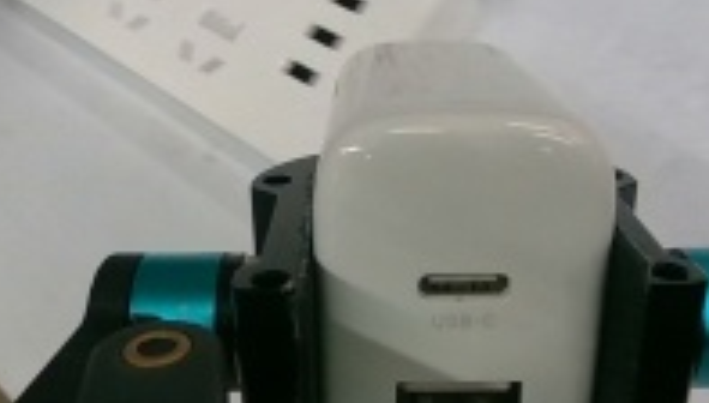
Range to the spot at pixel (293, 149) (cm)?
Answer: 24.5 cm
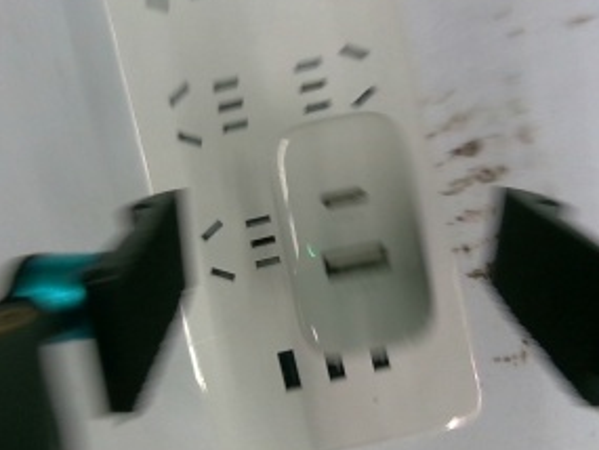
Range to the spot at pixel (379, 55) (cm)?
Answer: 14.6 cm
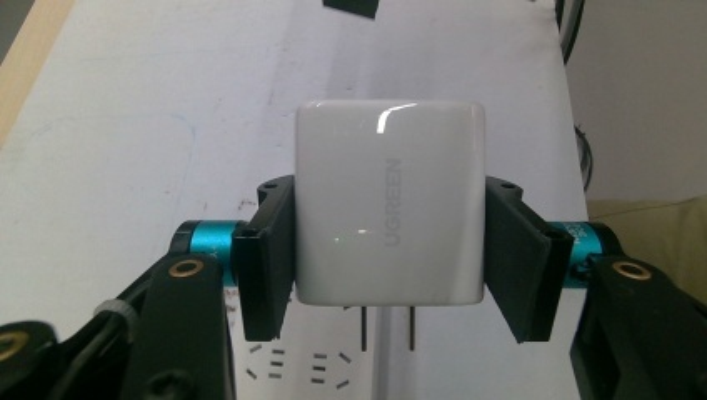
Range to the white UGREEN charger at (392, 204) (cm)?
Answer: 8.9 cm
